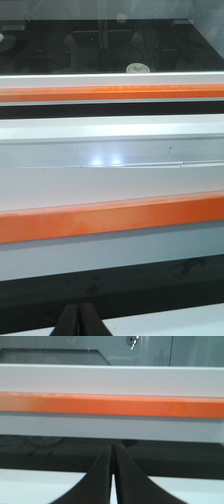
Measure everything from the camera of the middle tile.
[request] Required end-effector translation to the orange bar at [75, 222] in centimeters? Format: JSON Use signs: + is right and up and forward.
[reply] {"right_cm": -0.2, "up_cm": 2.9, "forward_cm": 9.3}
